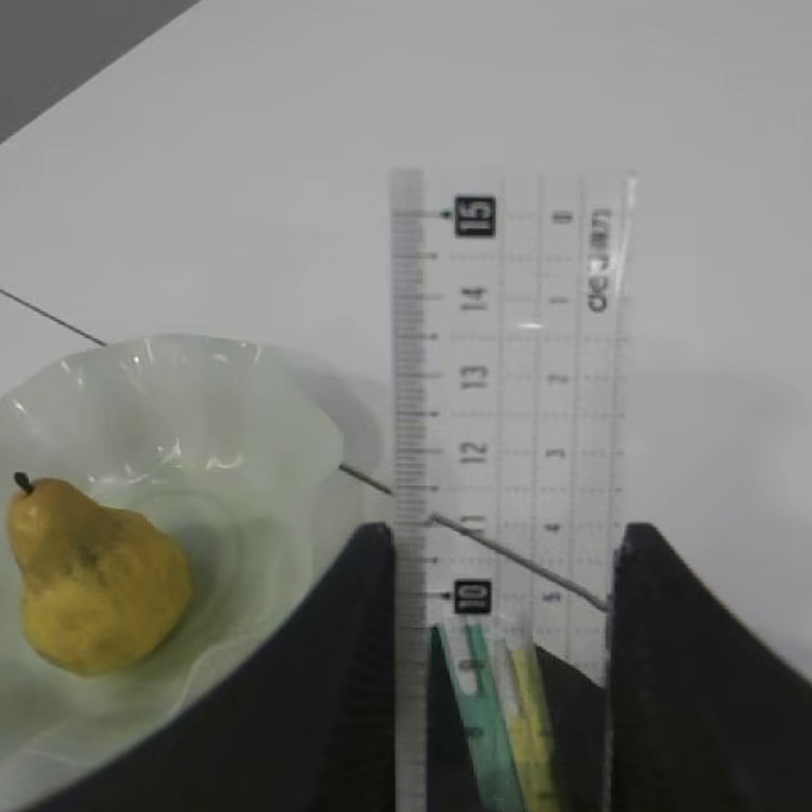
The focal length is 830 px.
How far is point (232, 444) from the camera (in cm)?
43.8
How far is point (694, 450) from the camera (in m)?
0.406
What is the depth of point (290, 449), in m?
0.409
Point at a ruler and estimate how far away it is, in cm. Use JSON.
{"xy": [508, 261], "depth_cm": 10.8}
